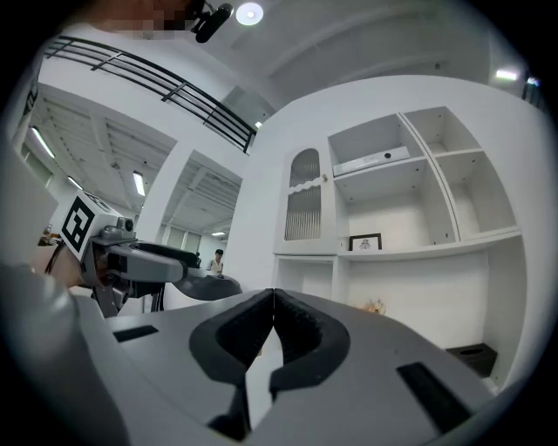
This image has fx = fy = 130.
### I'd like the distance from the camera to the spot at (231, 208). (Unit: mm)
I'd say 3222 mm.

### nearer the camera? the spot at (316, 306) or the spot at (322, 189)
The nearer one is the spot at (316, 306).

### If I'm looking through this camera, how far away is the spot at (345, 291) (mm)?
That's 477 mm.

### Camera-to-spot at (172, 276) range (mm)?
Close to 126 mm.

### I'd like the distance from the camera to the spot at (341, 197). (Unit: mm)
Approximately 584 mm.

